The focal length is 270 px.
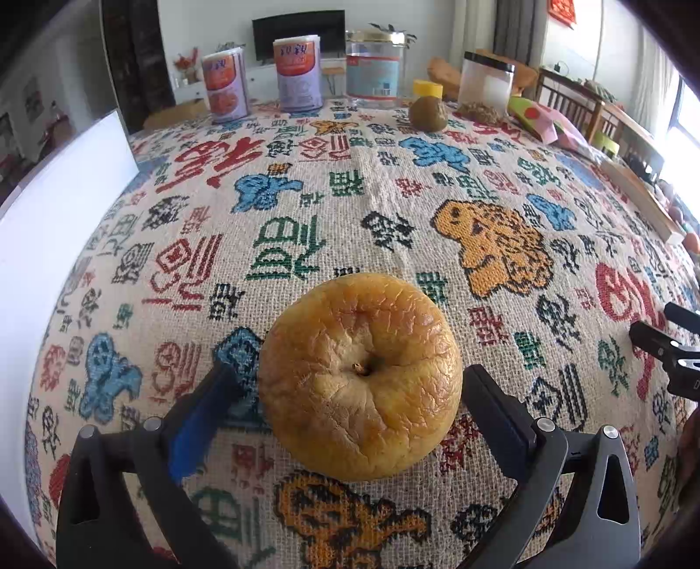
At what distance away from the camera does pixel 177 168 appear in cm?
24.3

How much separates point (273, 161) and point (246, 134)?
4.27 inches

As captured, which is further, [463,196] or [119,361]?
[463,196]

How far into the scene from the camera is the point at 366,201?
0.185 meters

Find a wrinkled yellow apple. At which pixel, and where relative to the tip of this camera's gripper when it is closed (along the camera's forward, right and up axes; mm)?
[359,376], offset (-52, 4, 9)

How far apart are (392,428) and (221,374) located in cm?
6.8

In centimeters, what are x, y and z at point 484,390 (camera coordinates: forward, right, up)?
(8.1, 4.8, -3.5)

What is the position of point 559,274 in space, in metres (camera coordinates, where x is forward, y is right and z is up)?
(0.146, 0.150, 0.011)

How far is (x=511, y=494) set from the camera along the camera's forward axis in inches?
2.92

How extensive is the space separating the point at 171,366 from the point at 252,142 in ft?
0.843

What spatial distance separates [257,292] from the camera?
0.140 m

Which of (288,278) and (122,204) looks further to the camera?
(122,204)

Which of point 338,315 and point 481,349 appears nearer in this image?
point 338,315

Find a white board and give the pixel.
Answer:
[52, 245]

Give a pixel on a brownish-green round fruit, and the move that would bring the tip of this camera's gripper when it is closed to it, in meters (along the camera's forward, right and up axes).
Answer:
[428,114], offset (0.125, 0.096, 0.238)

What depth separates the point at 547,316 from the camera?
0.419 ft

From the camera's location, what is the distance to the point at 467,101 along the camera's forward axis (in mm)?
325

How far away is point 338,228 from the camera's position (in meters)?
0.169

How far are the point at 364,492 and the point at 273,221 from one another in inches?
6.49

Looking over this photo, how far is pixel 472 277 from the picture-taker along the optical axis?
0.472 ft
